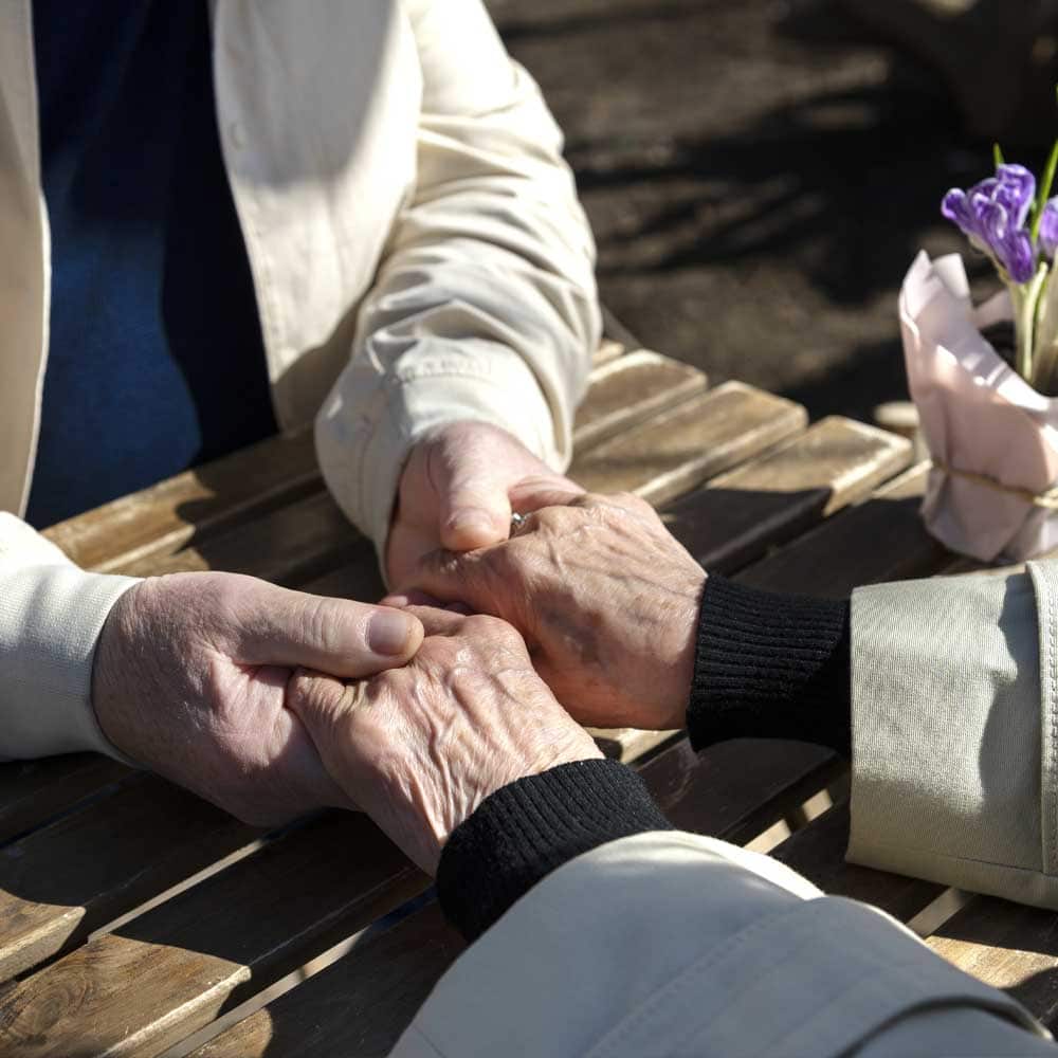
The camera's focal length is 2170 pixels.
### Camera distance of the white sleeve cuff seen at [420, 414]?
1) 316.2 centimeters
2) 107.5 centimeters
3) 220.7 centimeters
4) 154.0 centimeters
2

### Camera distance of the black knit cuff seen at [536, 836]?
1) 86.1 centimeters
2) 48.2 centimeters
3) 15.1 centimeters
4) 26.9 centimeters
1

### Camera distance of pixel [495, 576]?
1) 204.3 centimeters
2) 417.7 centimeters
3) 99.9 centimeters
3

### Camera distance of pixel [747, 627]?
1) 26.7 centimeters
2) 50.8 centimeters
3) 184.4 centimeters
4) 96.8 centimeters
4

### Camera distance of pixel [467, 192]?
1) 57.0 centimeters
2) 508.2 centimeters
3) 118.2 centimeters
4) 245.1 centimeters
3

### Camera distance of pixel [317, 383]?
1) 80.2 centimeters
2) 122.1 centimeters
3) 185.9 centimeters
2

